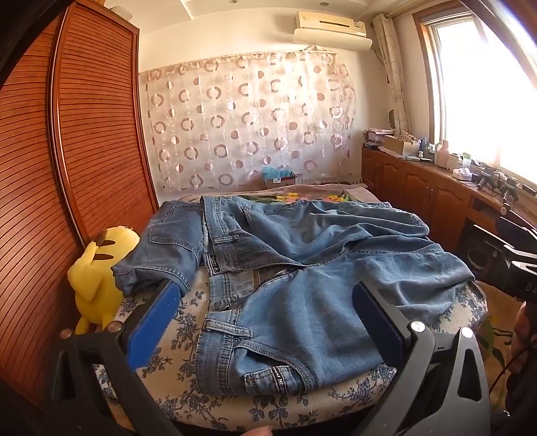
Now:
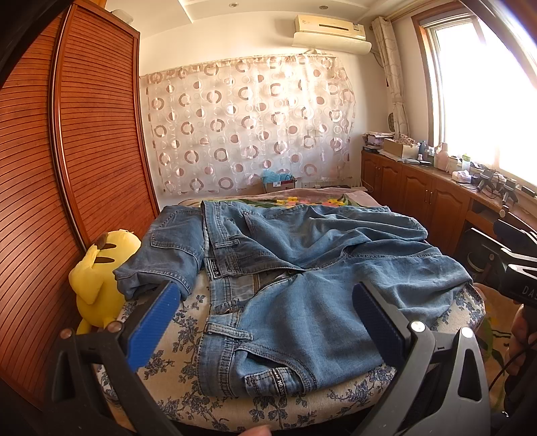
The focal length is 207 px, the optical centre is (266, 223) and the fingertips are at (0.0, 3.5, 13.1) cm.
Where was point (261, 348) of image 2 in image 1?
[261, 346]
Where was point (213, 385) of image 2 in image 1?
[212, 384]
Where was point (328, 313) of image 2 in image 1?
[329, 309]
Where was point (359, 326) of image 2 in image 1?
[361, 323]
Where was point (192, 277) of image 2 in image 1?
[191, 273]
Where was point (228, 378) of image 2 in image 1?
[227, 376]
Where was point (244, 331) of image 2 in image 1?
[243, 328]
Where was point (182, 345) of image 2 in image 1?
[181, 342]
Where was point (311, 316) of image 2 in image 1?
[312, 312]
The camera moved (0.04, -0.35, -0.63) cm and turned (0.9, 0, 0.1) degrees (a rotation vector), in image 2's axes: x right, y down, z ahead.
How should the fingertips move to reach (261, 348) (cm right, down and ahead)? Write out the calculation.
Match in image 1: (261, 346)
Lens distortion: too large to triangulate
Depth ≈ 21.2 cm
Right of the camera ≈ -0.6 cm
Down from the camera ≈ 14.9 cm
Offset = (right, down, depth) - fingertips = (-0.6, 14.9, 21.2) - (0.0, 3.5, 13.1) = (-0.6, 11.4, 8.1) cm
Between the fingers? no
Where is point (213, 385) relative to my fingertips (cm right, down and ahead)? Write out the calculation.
Match in image 1: (212, 384)
Lens distortion: too large to triangulate
Depth ≈ 16.5 cm
Right of the camera ≈ -5.7 cm
Down from the camera ≈ 17.4 cm
Offset = (right, down, depth) - fingertips = (-5.7, 17.4, 16.5) - (0.0, 3.5, 13.1) = (-5.7, 13.9, 3.4) cm
Between the fingers? no
